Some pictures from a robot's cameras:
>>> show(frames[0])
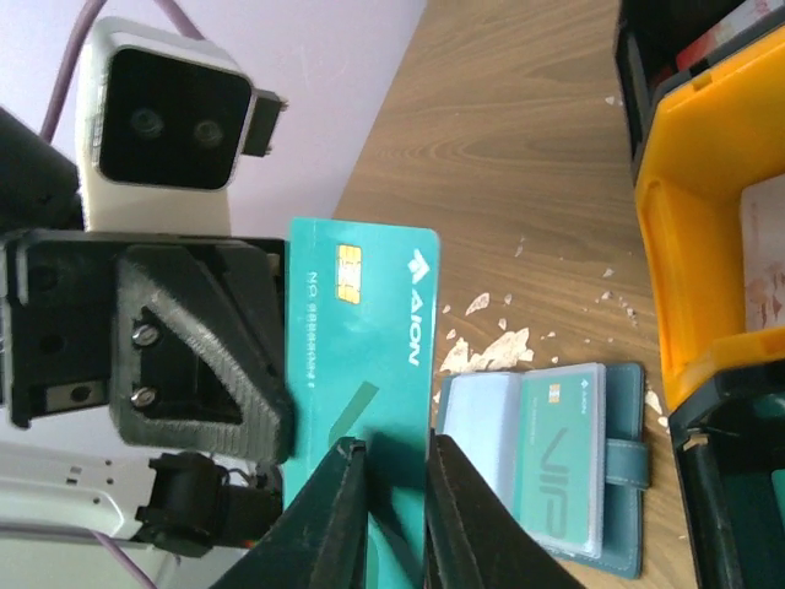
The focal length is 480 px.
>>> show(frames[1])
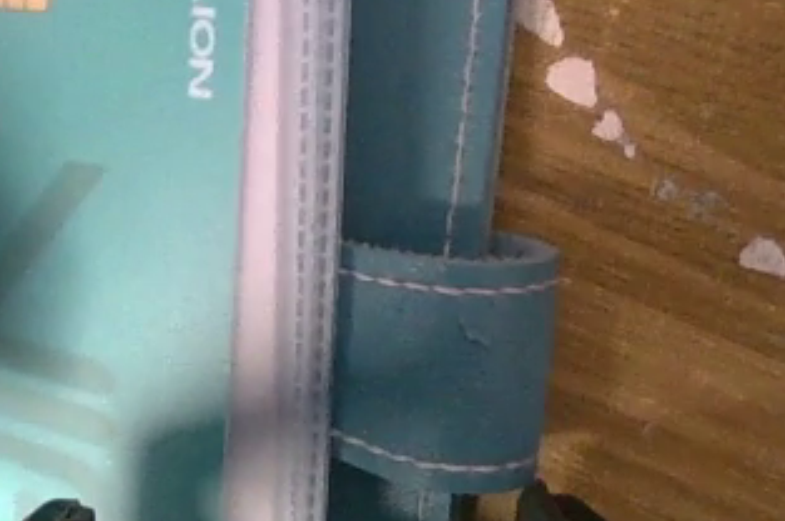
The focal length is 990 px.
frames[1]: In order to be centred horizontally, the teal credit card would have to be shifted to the right.
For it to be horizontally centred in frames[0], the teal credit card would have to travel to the left.
